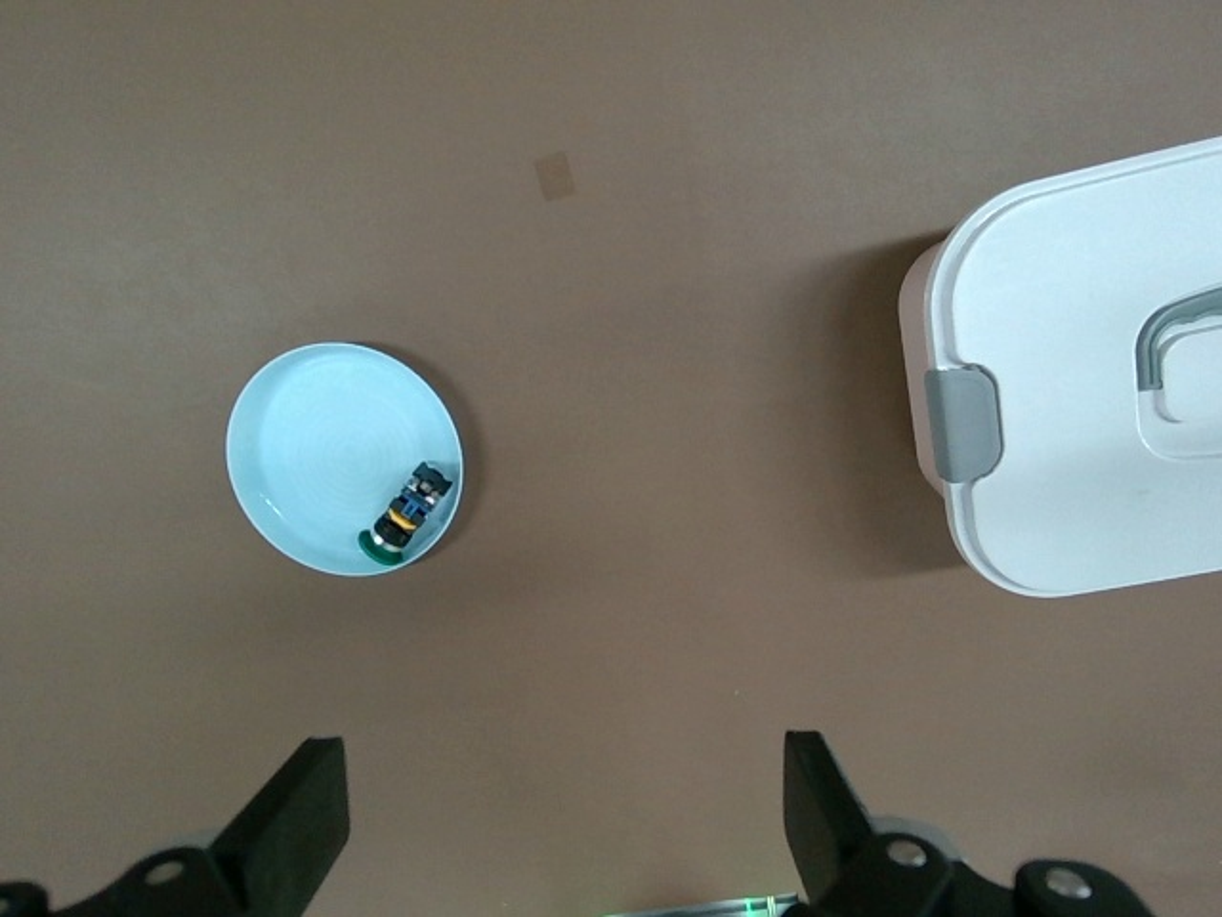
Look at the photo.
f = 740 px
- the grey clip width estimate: 4 cm
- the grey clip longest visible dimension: 7 cm
